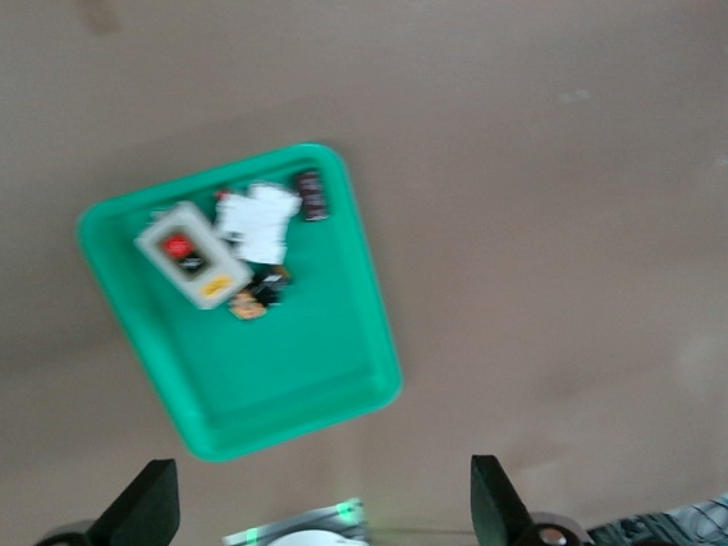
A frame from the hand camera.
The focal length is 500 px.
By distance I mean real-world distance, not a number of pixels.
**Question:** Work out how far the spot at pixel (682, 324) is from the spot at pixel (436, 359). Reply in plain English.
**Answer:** Roughly 368 mm.

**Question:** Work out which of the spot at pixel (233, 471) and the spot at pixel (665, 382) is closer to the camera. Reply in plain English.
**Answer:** Going with the spot at pixel (233, 471).

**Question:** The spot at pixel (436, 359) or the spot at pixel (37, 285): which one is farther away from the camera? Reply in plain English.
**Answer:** The spot at pixel (436, 359) is the farther one.

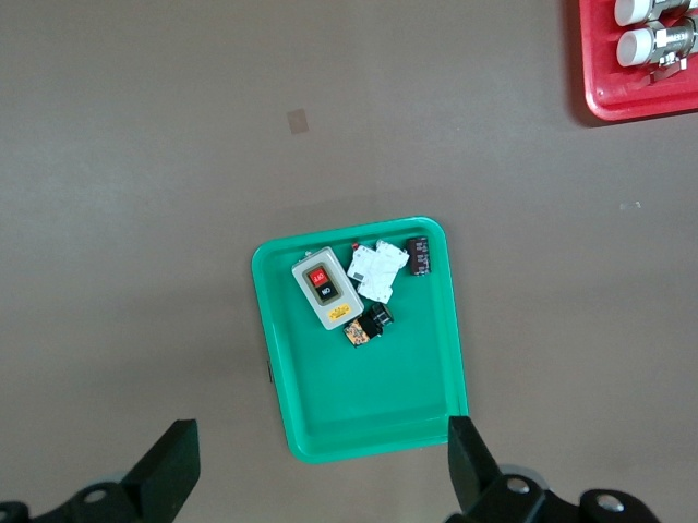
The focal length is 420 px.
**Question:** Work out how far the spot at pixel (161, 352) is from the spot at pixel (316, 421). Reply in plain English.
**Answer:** Roughly 248 mm.

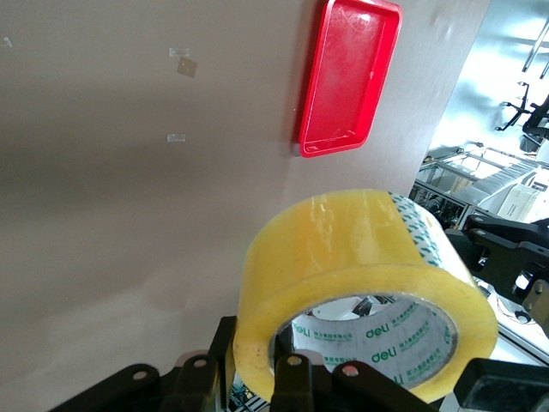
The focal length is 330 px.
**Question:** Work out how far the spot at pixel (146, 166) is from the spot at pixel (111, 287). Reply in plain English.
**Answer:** Roughly 243 mm.

